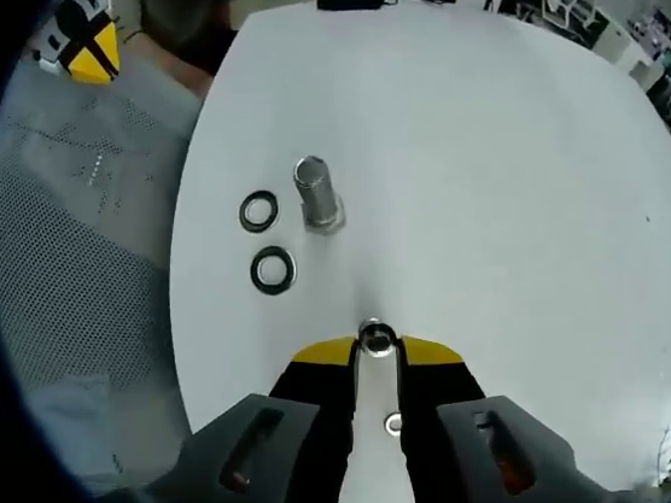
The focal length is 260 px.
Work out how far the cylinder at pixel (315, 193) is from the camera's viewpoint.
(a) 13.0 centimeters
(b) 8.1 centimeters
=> a
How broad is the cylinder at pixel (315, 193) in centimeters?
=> 1.8 centimeters
